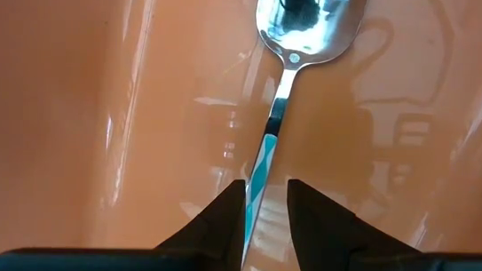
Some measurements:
Operator: Robot, how far are your fingertips from the spoon at column 294, row 39? Use millimeters.
Robot: 60
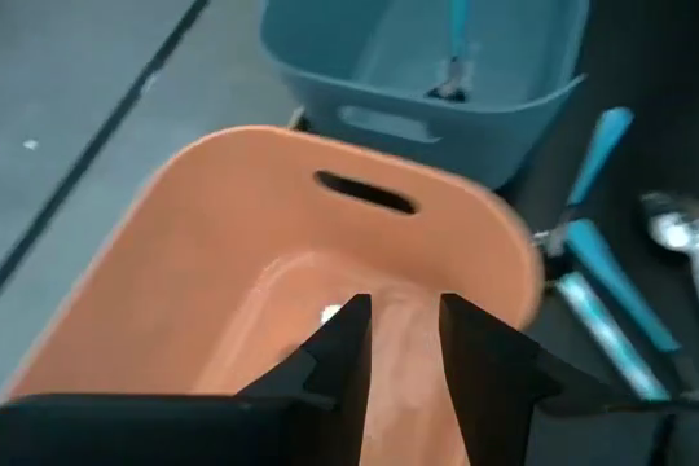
Operator: Robot, how far are your fingertips from the orange bin at column 271, row 259? Use millimeters.
Robot: 204
